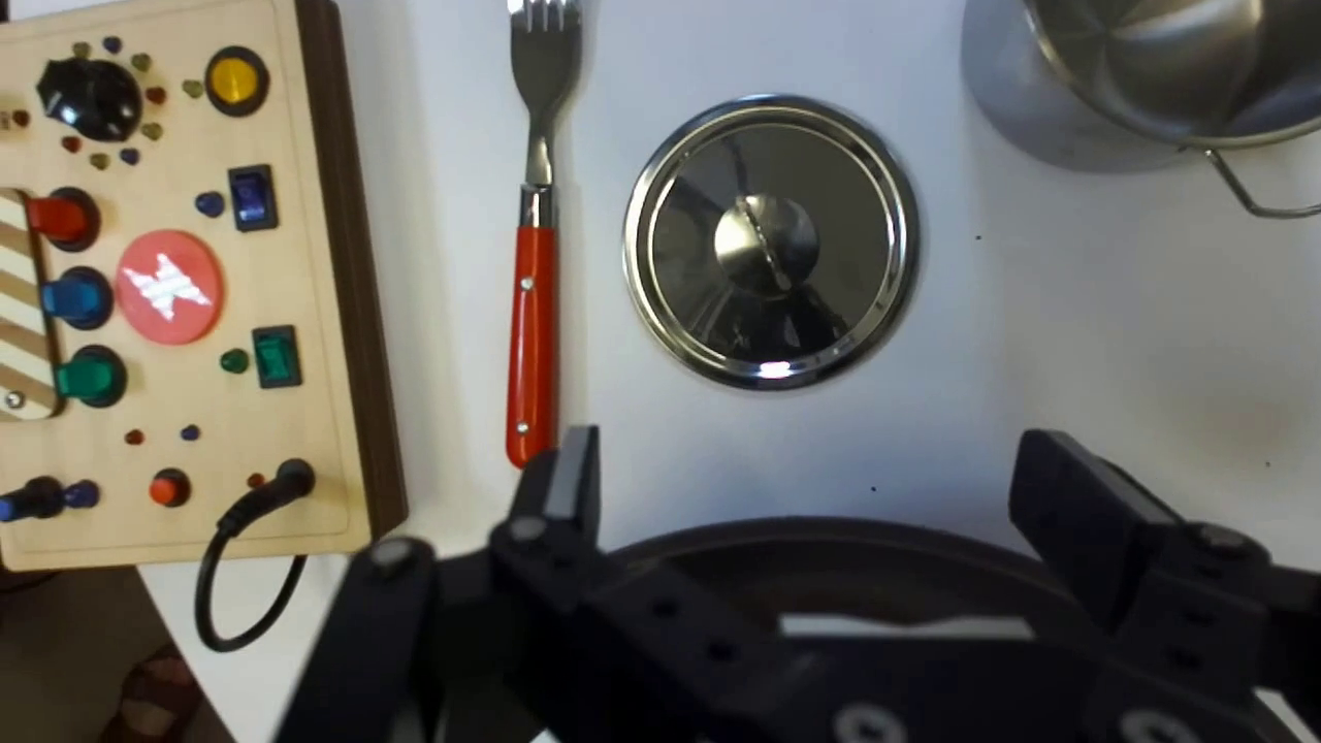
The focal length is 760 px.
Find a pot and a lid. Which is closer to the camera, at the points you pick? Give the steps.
Pot: pixel (1117, 84), depth: about 23.2 cm
Lid: pixel (772, 207), depth: about 25.7 cm
Depths: 23.2 < 25.7
Closer to the camera: pot
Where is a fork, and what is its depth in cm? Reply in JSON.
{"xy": [534, 406], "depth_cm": 26.7}
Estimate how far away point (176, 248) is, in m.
0.27
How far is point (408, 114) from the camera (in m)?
0.28
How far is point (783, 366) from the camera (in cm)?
26.2
